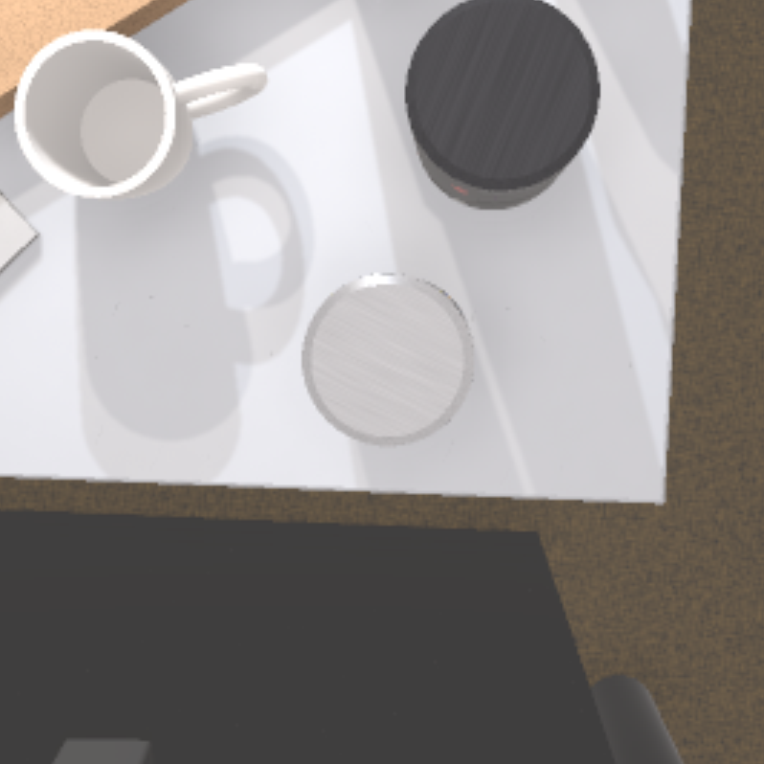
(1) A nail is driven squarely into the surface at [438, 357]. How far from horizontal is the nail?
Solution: ~90 deg
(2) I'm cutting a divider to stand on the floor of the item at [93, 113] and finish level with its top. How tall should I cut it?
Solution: ~5.6 cm
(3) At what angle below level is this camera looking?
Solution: ~84 deg
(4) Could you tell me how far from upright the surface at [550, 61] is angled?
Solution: ~90 deg
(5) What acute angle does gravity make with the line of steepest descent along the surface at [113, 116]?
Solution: ~90 deg
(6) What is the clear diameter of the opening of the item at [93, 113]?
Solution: ~6.2 cm
